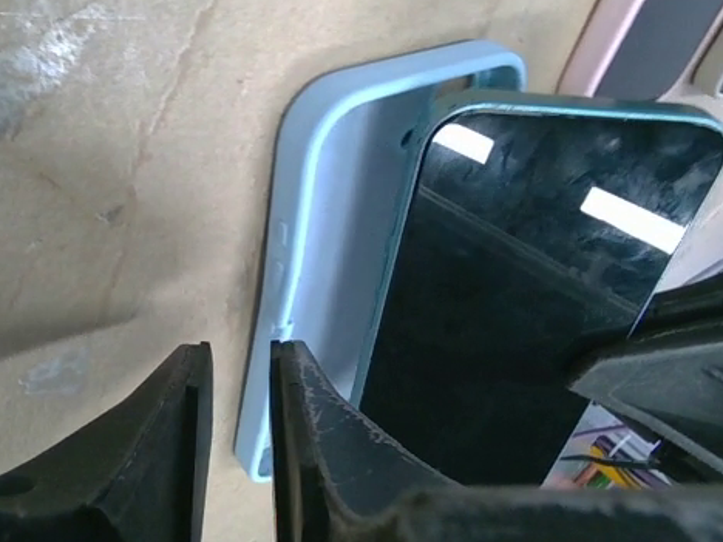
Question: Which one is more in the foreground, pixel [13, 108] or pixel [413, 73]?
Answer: pixel [13, 108]

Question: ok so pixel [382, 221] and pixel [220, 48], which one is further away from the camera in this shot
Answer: pixel [382, 221]

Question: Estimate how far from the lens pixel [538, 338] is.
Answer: 18.6 centimetres

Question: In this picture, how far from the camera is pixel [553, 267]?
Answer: 17.3 centimetres

